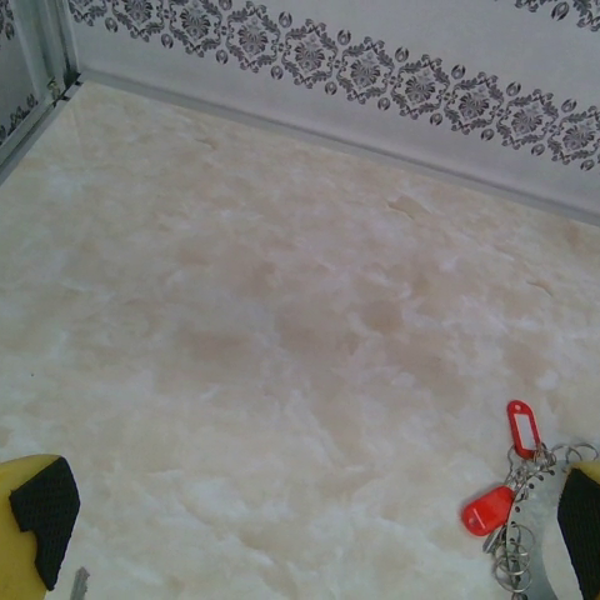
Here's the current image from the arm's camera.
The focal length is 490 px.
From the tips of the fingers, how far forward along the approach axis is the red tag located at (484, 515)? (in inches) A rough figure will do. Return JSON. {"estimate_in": 7}
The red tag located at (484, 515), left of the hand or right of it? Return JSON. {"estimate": "right"}
